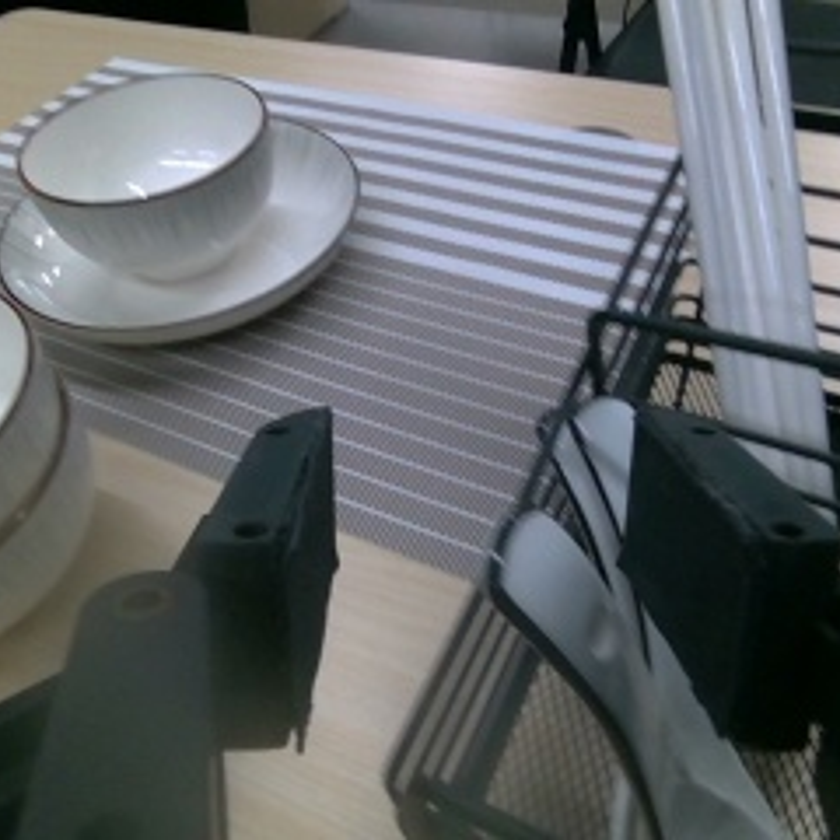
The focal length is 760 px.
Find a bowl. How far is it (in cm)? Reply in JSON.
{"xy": [145, 162], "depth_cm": 38.4}
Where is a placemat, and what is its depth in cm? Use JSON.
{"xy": [428, 341], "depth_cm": 34.7}
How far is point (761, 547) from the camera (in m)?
0.072
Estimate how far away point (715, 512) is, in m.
0.079
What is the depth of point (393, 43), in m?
2.081
